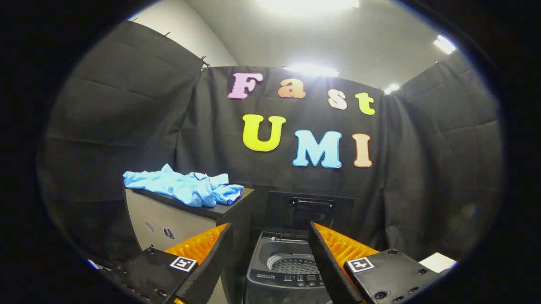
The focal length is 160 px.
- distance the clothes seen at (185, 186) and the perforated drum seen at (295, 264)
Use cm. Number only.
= 52.2
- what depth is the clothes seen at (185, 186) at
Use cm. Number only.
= 36.5
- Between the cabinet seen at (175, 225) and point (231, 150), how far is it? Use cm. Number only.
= 81.1
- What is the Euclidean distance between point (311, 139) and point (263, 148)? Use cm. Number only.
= 36.5
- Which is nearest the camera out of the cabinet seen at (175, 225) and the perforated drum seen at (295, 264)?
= cabinet
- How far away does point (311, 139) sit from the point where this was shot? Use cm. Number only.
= 112.2
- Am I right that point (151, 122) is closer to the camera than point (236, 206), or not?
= No
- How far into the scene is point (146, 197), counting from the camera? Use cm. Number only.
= 31.7
